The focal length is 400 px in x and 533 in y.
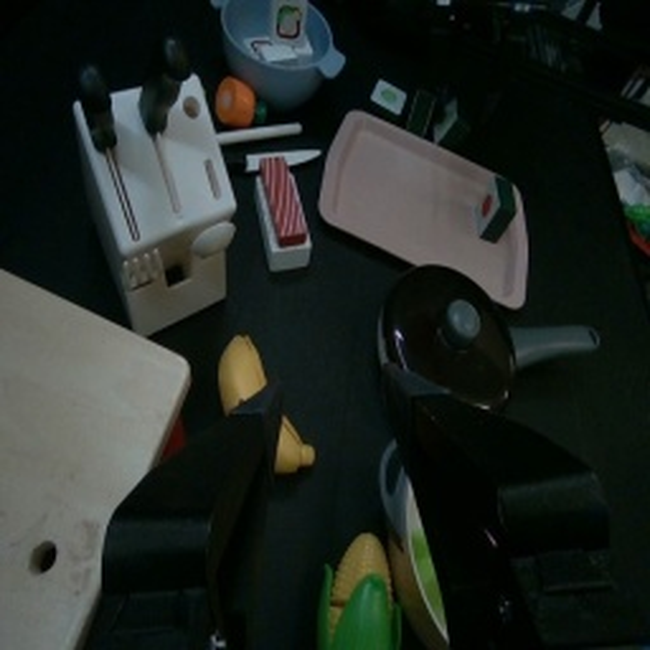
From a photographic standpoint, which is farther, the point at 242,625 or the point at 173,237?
the point at 173,237

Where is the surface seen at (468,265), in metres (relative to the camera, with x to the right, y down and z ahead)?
(0.158, -0.052, 0.443)

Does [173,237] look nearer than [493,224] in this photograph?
Yes

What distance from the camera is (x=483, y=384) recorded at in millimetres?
325

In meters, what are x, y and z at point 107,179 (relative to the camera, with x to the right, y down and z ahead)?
(-0.145, -0.074, 0.261)

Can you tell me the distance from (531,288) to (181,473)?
18.39 inches

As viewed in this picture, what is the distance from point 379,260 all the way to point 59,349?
29.1cm

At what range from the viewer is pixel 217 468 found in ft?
0.214

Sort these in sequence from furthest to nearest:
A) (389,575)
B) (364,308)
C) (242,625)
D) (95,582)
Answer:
(364,308)
(389,575)
(95,582)
(242,625)

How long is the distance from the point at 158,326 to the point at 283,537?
6.45 inches

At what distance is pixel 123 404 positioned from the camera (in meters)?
0.221

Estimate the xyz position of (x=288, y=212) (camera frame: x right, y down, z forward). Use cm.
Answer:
(-3.6, -8.2, 37.6)

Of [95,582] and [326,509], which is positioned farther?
[326,509]

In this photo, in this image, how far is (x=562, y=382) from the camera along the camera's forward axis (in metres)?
0.405

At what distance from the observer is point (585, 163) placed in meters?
0.569

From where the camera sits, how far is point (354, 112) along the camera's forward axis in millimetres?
486

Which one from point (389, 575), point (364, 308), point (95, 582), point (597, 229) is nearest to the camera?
point (95, 582)

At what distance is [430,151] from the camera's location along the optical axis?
49.8 centimetres

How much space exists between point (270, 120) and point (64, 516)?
0.381 meters

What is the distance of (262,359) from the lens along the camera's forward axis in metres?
0.348

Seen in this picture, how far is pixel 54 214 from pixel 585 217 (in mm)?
613

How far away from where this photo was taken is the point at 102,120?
0.807ft

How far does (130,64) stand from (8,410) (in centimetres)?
37.6
